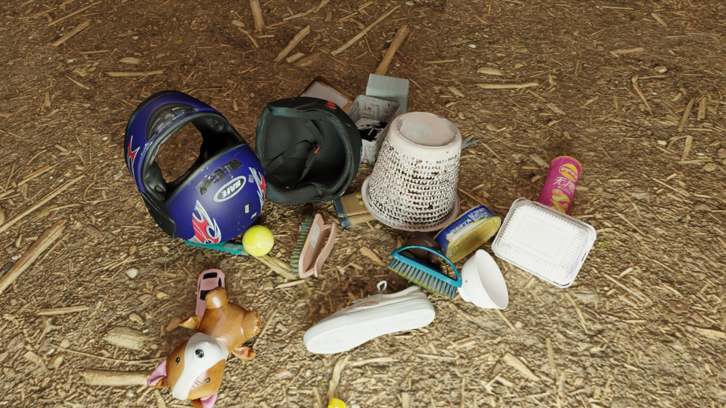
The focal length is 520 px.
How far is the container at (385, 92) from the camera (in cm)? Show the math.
Edges: (365, 90), (408, 97)
Physical size across the line of sight ≈ 11.8 cm
Size in the image = √((408 − 365)² + (97 − 90)²) = 44 px
Depth = focal length × physical size / size in the image = 520 × 11.8 / 44 = 139.5 cm
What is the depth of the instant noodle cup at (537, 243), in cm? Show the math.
Edges: (504, 218), (586, 259)
Physical size across the line of sight ≈ 18.1 cm
Size in the image = √((586 − 504)² + (259 − 218)²) = 92 px
Depth = focal length × physical size / size in the image = 520 × 18.1 / 92 = 102.3 cm
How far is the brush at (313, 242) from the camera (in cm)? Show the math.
Edges: (320, 214), (300, 278)
Physical size across the line of sight ≈ 13.9 cm
Size in the image = √((320 − 300)² + (278 − 214)²) = 67 px
Depth = focal length × physical size / size in the image = 520 × 13.9 / 67 = 107.9 cm
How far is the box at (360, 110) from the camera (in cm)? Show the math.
Edges: (299, 95), (408, 95)
Physical size across the line of sight ≈ 28.0 cm
Size in the image = 408 − 299 = 109 px
Depth = focal length × physical size / size in the image = 520 × 28.0 / 109 = 133.6 cm
